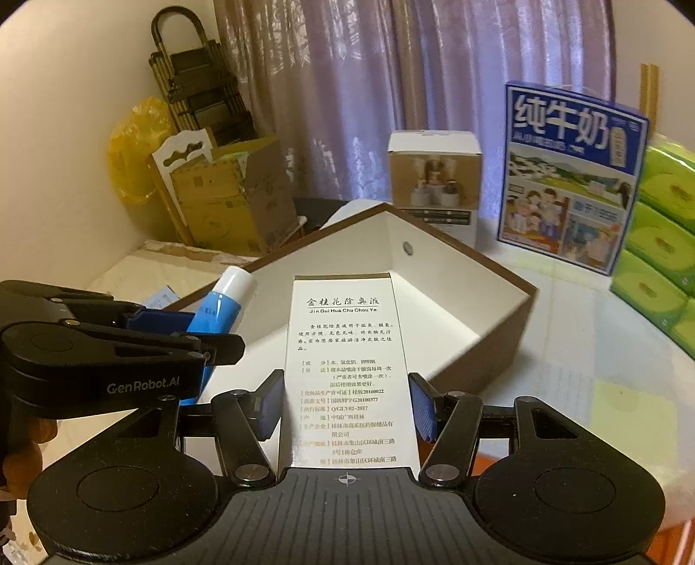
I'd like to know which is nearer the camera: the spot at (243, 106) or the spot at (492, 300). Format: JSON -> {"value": "spot at (492, 300)"}
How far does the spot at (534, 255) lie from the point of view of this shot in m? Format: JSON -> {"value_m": 0.488}
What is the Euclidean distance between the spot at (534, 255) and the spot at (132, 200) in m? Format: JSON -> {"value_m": 1.504}
